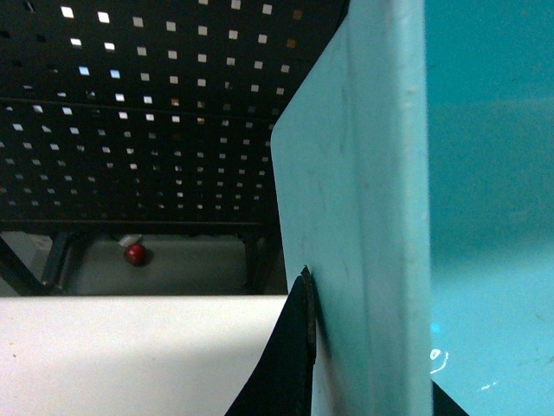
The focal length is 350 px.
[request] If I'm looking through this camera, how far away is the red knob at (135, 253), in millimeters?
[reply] Close to 1545 millimeters.
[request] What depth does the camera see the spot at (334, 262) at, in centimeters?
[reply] I'd say 7.8 centimeters.
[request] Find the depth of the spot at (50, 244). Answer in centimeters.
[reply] It's about 146.7 centimeters away.
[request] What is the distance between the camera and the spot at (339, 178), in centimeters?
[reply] It's about 6.9 centimeters away.
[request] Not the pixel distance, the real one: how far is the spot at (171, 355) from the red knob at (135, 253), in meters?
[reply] About 1.344 meters.
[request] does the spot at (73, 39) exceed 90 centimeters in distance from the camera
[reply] nope
